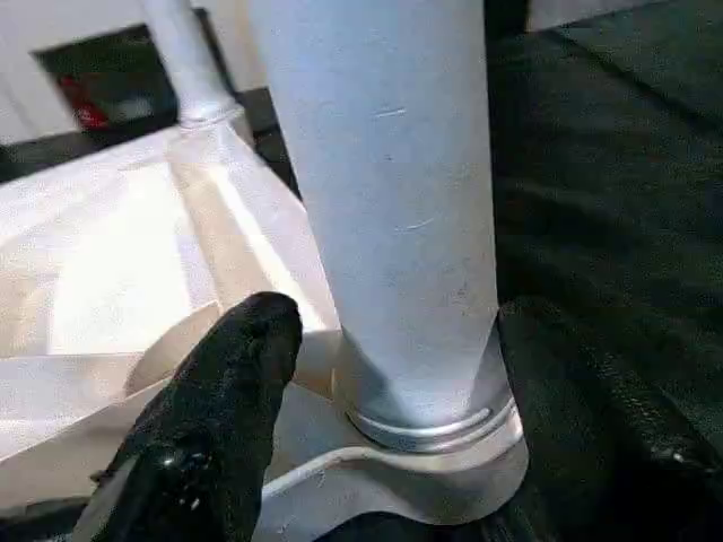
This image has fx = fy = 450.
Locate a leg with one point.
x=384, y=203
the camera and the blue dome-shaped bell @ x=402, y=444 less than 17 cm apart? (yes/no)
I can't find the blue dome-shaped bell in this picture.
